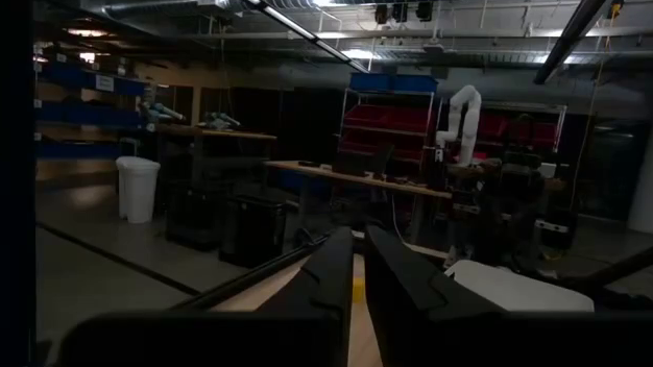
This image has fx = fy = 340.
Give me the range from the camera to point <117, 278>. Answer: roughly 2.25 m
Give me the range from the camera to point <348, 64>. Answer: roughly 4.77 m
Give me the range from the camera to point <129, 151>. Answer: roughly 3.72 m
Give me the range from the camera to point <324, 72>. Answer: roughly 4.80 m
Give me the range from the camera to point <179, 92>. Answer: roughly 5.22 m
Give me the range from the camera to point <574, 280>. Answer: roughly 0.69 m
